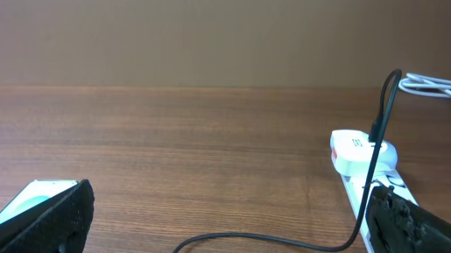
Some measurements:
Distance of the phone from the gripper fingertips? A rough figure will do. Around 36 cm.
